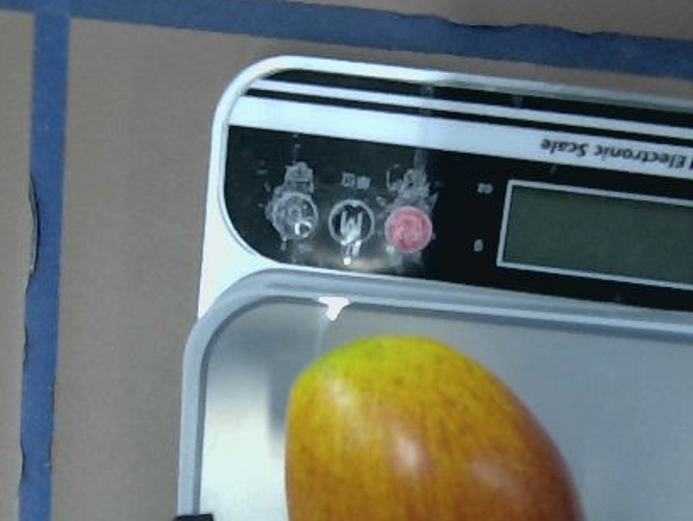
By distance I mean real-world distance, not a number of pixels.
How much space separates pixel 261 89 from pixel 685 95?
0.373 feet

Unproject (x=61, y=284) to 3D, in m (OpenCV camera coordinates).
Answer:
(-0.082, 0.007, 0.234)

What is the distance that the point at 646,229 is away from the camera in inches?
7.75

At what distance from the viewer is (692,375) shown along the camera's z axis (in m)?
0.188

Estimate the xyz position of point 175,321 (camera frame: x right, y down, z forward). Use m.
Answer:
(-0.050, 0.018, 0.232)

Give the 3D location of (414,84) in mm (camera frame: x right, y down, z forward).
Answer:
(17, -44, 200)

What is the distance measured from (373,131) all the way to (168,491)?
0.125m

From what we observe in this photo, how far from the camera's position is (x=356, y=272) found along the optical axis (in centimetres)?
20.8

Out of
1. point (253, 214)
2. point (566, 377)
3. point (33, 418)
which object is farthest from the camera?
point (33, 418)

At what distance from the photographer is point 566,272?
20.0 centimetres

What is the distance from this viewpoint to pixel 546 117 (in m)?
0.196

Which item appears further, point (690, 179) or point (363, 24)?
point (363, 24)

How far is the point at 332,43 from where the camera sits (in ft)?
0.712

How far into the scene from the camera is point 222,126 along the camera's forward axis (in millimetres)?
207

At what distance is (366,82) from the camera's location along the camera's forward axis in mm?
201

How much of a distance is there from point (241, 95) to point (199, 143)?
26 mm

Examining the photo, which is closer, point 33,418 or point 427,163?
point 427,163

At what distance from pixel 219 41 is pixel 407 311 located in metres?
0.091

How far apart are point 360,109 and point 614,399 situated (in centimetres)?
9.6

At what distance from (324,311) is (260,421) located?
34 millimetres

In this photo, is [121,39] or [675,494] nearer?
[675,494]

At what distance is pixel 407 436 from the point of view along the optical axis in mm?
146

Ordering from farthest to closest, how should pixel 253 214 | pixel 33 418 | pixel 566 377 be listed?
pixel 33 418 > pixel 253 214 > pixel 566 377
